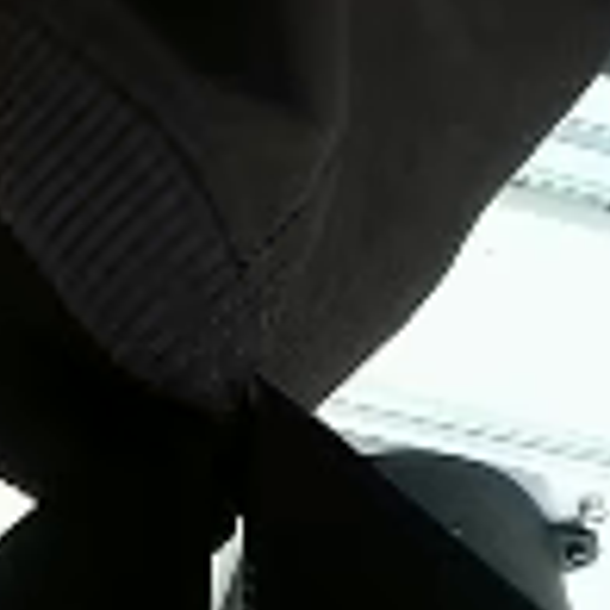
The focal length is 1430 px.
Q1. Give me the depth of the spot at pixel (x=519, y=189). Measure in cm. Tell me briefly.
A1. Roughly 41.4 centimeters.

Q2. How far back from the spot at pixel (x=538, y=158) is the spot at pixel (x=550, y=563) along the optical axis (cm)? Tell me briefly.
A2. Around 8.5 centimeters deeper.

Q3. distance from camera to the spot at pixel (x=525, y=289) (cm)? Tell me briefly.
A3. Maybe 43.6 centimeters.

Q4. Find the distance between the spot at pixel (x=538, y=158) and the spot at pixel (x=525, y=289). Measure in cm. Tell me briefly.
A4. The distance is about 4.6 centimeters.

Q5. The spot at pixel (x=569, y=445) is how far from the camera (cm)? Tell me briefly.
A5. Somewhere near 47.3 centimeters.

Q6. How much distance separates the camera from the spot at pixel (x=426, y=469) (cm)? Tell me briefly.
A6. 47.1 centimeters from the camera.

